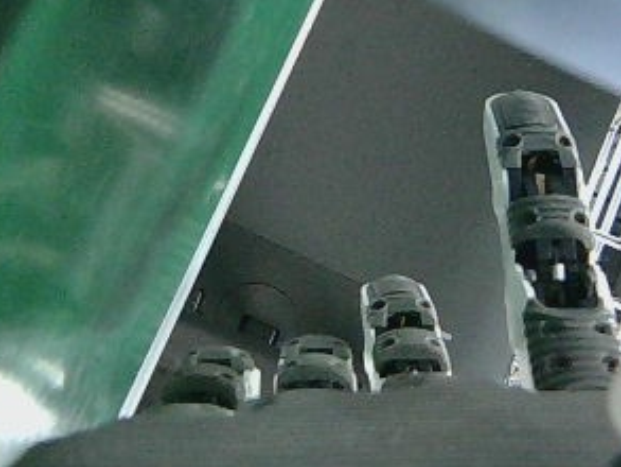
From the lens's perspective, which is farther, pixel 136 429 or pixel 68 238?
pixel 68 238

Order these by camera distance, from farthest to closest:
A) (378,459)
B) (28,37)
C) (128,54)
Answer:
(128,54) → (28,37) → (378,459)

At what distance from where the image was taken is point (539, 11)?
123 millimetres

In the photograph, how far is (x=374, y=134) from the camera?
0.625m

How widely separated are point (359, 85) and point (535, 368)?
46.4 centimetres

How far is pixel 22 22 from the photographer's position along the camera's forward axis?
0.114m

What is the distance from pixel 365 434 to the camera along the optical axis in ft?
0.311

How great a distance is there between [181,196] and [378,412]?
5.84 inches

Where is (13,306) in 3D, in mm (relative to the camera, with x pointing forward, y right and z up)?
(156, -46, -11)

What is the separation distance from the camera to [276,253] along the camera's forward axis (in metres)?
0.657

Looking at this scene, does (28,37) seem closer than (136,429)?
No

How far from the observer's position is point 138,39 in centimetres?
15.5

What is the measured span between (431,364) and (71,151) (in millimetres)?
107

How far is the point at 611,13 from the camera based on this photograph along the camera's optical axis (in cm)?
11.5

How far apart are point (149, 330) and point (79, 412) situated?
0.147 ft

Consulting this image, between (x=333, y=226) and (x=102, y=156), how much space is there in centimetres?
47.9

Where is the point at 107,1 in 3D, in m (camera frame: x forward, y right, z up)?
(0.135, -0.028, 0.032)

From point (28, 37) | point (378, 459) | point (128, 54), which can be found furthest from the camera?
point (128, 54)

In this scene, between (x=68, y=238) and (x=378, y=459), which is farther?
(x=68, y=238)

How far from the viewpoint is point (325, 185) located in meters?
0.640

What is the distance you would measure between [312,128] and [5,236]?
0.504 meters

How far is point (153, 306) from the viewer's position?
0.867 feet

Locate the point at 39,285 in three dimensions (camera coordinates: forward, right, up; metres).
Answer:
(0.164, -0.044, -0.008)
